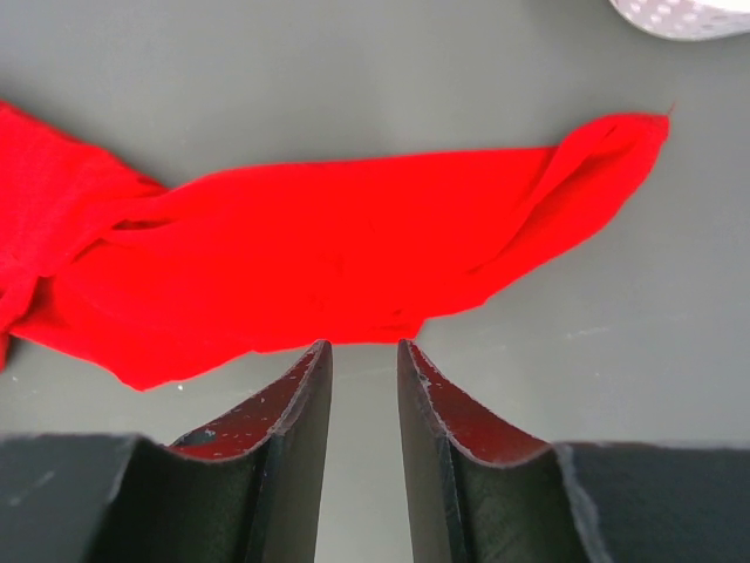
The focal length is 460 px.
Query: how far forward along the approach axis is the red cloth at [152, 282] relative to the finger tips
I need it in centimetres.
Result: Around 10.5 cm
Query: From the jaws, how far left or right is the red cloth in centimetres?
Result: 13.4 cm to the left
